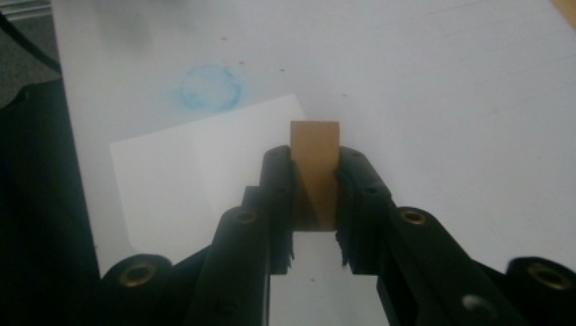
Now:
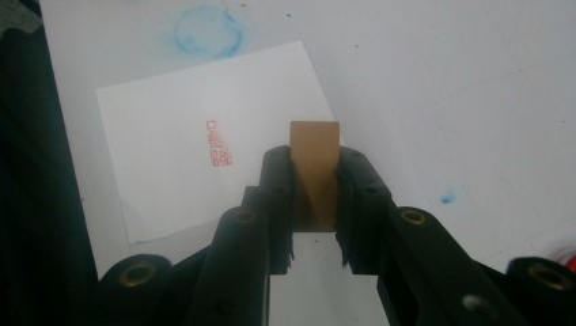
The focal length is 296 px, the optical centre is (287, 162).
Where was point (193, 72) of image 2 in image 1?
[197, 125]
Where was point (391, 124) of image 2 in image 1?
[379, 166]
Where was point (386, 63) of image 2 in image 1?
[372, 109]
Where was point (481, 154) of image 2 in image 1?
[464, 191]
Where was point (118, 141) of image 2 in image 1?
[130, 192]
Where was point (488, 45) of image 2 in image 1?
[464, 89]
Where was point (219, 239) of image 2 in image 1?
on the gripper
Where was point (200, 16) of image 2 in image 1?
[203, 75]
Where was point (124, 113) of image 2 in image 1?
[135, 165]
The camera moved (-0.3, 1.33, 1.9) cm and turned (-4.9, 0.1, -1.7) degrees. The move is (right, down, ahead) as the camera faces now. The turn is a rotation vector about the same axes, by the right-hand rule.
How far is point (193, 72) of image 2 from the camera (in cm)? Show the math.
In image 1: (197, 125)
Lens distortion: small
Corrected for the turn = (197, 125) rotated by (4.9, -0.1, 1.7) degrees = (197, 96)
Shift in y = 96 - 72 = 24 px
Pixels from centre = 96 - 162 = -66 px
Depth = (focal length · move down - pixels from centre · move ahead) / shift = (296 · 1.33 - (-66) · 1.9) / 24 = (393.68 - (-125.4)) / 24 = 519.08 / 24 = 21.6 cm
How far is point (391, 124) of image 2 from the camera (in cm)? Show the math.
In image 1: (379, 166)
Lens distortion: small
Corrected for the turn = (379, 166) rotated by (4.9, -0.1, 1.7) degrees = (379, 143)
Shift in y = 143 - 124 = 19 px
Pixels from centre = 143 - 162 = -19 px
Depth = (focal length · move down - pixels from centre · move ahead) / shift = (296 · 1.33 - (-19) · 1.9) / 19 = (393.68 - (-36.1)) / 19 = 429.78 / 19 = 22.6 cm
